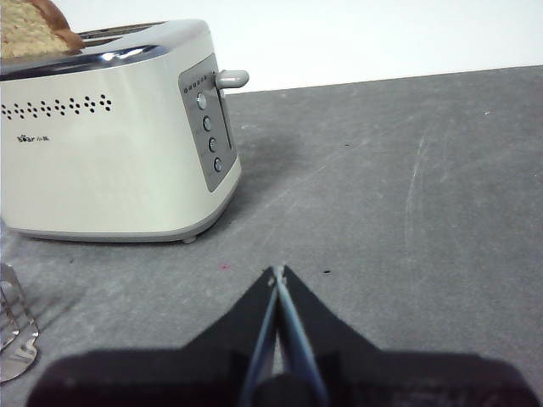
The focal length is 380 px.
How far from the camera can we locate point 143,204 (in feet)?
1.102

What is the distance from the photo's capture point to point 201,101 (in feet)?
1.108

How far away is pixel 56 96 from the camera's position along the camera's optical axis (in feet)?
0.952

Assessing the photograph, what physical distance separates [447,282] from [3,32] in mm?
397

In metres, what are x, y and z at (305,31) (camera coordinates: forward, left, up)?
(0.698, -0.050, 0.310)

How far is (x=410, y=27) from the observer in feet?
2.182

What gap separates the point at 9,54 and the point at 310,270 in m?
0.306

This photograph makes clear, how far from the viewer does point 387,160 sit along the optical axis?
454 millimetres

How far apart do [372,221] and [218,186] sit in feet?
0.494

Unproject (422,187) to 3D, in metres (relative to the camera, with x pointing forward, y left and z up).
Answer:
(0.392, -0.148, 0.015)

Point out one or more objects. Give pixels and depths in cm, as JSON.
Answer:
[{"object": "toaster", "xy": [110, 136], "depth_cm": 30.2}]

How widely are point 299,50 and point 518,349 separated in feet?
2.040

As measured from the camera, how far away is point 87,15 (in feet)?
2.464

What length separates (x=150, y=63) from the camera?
0.932 feet

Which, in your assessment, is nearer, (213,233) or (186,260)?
(186,260)

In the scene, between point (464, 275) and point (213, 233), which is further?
point (213, 233)

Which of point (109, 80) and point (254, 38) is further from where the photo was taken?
point (254, 38)

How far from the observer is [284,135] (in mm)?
567
